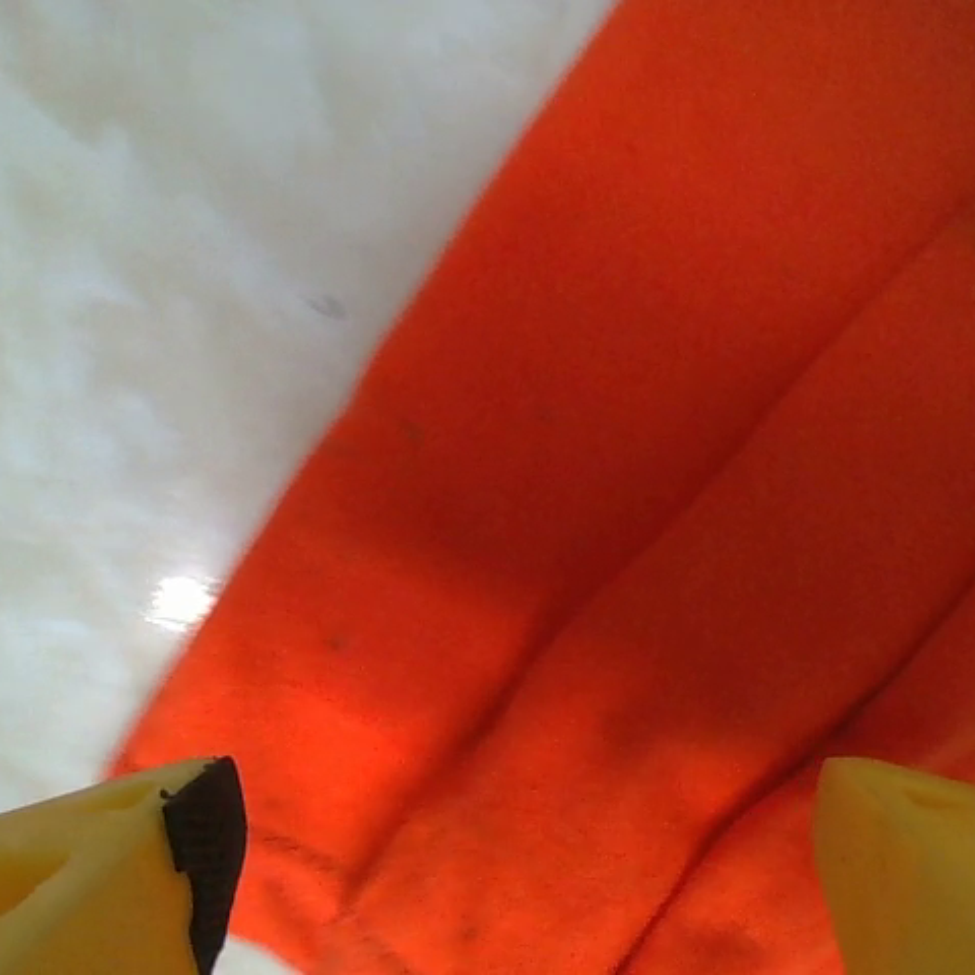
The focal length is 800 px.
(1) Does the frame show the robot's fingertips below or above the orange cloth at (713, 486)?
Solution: below
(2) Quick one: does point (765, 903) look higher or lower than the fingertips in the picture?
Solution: lower
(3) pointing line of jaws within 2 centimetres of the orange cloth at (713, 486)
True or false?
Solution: false
